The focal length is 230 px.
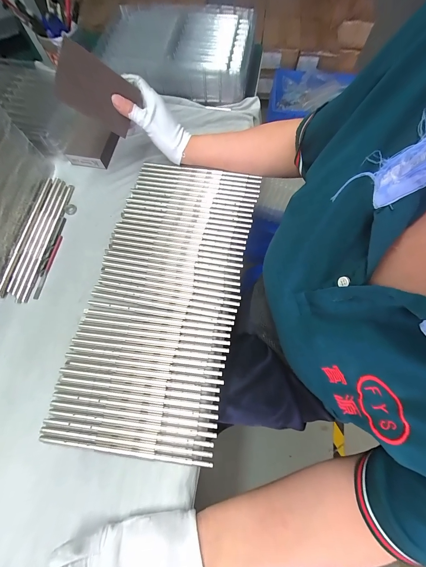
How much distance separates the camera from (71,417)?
0.287 m

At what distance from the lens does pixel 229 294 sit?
0.332 meters

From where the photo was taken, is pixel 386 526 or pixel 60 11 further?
pixel 60 11

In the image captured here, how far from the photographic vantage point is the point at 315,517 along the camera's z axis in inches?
9.22

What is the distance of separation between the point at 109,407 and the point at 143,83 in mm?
450

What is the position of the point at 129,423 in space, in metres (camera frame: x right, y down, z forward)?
(-0.103, 0.173, 0.282)

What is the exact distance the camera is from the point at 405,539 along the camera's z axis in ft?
0.681

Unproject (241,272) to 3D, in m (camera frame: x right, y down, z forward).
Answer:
(0.043, -0.016, 0.341)

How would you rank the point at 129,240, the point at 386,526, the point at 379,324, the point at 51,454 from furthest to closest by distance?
1. the point at 129,240
2. the point at 51,454
3. the point at 386,526
4. the point at 379,324

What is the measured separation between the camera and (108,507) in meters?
0.258

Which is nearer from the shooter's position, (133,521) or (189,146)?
(133,521)

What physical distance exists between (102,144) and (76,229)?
0.492 ft

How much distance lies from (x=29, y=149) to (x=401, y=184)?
0.504 meters

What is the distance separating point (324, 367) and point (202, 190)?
319 millimetres

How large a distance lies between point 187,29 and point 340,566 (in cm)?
77.6

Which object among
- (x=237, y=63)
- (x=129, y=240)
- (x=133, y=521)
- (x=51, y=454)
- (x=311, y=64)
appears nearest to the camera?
(x=133, y=521)

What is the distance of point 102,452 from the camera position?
273 millimetres

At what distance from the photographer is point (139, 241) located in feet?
1.197

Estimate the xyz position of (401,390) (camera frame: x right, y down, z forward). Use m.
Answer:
(0.138, 0.078, 0.167)

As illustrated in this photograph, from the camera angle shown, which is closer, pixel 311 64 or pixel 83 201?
pixel 83 201

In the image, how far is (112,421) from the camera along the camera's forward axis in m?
0.283

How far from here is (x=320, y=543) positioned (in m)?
0.229

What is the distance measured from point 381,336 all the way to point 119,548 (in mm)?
323
